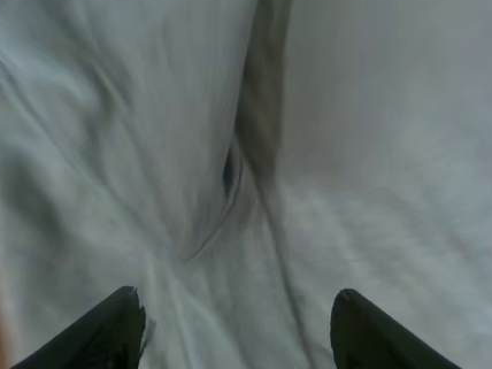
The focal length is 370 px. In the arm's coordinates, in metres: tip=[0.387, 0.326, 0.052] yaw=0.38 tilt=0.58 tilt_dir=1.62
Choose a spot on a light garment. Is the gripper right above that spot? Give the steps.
Light garment: at (391, 86)
Spot straight below the gripper: (207, 273)
Error right in the image ~ 0.084 m
Error up in the image ~ 0.082 m
Image right, in the arm's axes = (cos(yaw), sin(yaw)) = (cos(0.38), sin(0.38)) = (0.929, 0.371)
Image up, in the arm's axes = (-sin(yaw), cos(yaw)) = (-0.371, 0.929)
Move = error right * image right + error up * image up = 0.084 * (0.929, 0.371) + 0.082 * (-0.371, 0.929) = (0.048, 0.107) m
Target = tip + move = (0.387, 0.326) + (0.048, 0.107) = (0.435, 0.433) m
Distance to move = sqrt(0.048**2 + 0.107**2) = 0.117 m
Lined up (within 0.02 m)? 0.117 >= 0.02, so no
